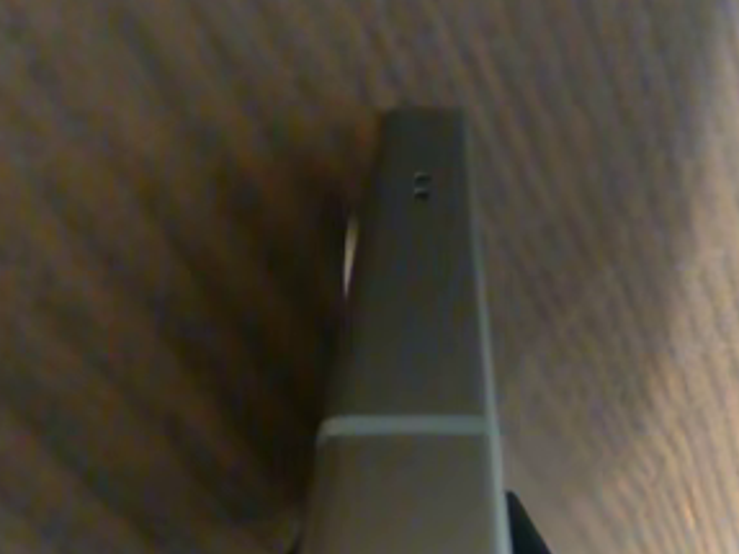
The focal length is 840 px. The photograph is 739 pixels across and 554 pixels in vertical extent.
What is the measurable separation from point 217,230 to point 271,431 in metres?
0.026

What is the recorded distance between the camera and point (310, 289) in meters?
0.090

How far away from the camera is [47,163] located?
0.236 ft

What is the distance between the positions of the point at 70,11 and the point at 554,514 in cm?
9.9

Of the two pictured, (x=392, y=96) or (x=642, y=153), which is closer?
(x=392, y=96)

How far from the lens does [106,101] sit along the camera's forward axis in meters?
0.072

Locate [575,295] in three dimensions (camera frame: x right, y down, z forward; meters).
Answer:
(0.028, 0.002, 0.111)

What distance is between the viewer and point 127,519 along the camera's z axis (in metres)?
0.091

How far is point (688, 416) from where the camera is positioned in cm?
13.7

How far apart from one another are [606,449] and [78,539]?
0.077 m

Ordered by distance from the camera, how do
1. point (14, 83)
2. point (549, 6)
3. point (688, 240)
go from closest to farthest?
1. point (14, 83)
2. point (549, 6)
3. point (688, 240)

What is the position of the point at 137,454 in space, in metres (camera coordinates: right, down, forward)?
(-0.023, 0.018, 0.088)

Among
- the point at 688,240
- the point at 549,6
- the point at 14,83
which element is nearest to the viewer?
the point at 14,83

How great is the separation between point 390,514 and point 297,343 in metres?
0.042

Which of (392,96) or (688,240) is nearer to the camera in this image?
(392,96)

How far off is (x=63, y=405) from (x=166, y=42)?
0.116ft

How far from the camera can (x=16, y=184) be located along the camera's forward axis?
0.072 metres

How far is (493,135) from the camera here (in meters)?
0.093

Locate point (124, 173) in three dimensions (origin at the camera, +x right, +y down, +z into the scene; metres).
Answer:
(-0.021, -0.009, 0.075)

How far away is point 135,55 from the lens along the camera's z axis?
0.235 ft

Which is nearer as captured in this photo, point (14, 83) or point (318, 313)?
point (14, 83)

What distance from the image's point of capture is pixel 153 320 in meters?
0.083
